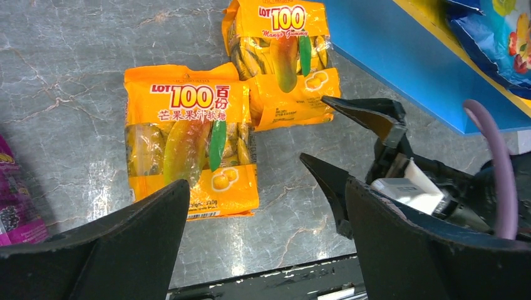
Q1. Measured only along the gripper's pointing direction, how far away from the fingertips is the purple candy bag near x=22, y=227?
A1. 0.015 m.

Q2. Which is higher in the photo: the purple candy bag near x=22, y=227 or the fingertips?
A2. The fingertips.

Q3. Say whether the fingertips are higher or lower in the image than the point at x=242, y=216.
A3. Higher.

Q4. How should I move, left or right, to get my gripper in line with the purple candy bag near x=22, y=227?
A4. Left.

